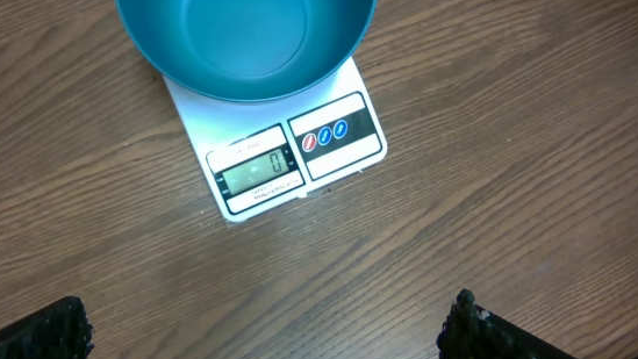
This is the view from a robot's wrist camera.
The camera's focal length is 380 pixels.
In this image, the blue bowl seen at column 246, row 37 sits on the gripper's left.
The distance from the fingertips to the scale seen at column 278, row 148 is 22.7 cm.
The distance from the fingertips to the display seen at column 257, row 171 is 22.2 cm.
To be aimed dead at the blue bowl seen at column 246, row 37, I should move in my camera view up.
Moving straight along its axis, the tool tip reaches the level of the blue bowl seen at column 246, row 37 after 26.1 cm.
